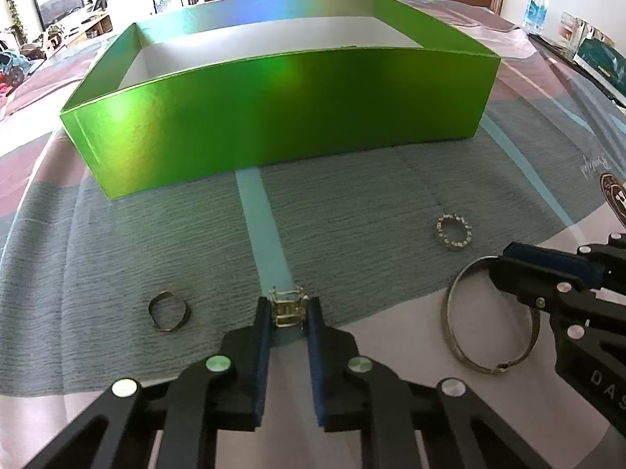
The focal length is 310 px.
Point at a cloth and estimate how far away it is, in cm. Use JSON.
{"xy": [453, 310], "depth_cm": 12.6}
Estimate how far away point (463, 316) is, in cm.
12.4
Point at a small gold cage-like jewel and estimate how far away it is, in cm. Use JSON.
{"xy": [286, 307], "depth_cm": 12.8}
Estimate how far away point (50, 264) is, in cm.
15.1
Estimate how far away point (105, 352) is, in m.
0.120
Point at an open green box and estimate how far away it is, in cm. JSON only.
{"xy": [286, 111], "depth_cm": 15.8}
